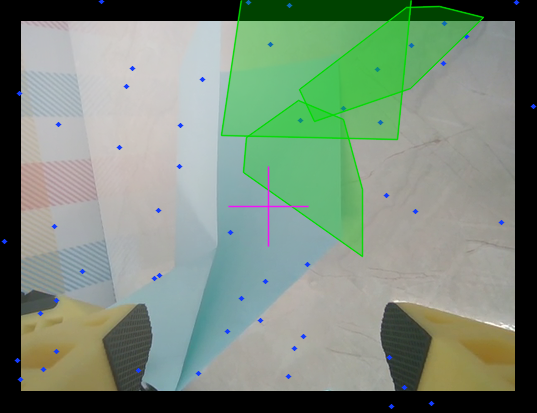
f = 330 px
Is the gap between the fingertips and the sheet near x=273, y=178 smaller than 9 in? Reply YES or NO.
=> YES
